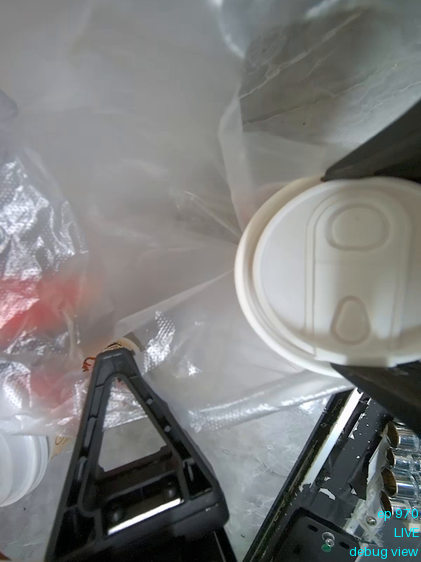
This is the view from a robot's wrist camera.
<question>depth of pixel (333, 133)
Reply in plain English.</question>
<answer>The depth is 10.3 in.</answer>
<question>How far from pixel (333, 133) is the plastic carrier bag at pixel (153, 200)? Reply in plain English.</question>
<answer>Around 8.2 in.</answer>
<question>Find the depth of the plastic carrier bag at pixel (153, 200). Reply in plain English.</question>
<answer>12.1 in from the camera.</answer>
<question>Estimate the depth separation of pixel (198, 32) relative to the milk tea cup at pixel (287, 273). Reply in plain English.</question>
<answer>Something like 7.9 in.</answer>
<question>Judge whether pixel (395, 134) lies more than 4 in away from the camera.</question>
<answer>no</answer>
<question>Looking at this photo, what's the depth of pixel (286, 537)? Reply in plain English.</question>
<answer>Maybe 11.5 in.</answer>
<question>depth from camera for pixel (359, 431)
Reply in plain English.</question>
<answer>Depth: 10.8 in.</answer>
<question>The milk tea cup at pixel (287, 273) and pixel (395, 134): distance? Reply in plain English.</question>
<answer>It comes to 1.9 in.</answer>
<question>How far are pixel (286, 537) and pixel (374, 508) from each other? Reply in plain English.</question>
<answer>My estimate is 4.3 in.</answer>
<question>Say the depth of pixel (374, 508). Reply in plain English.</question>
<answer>Roughly 10.7 in from the viewpoint.</answer>
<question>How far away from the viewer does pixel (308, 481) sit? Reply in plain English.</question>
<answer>Looks like 11.4 in.</answer>
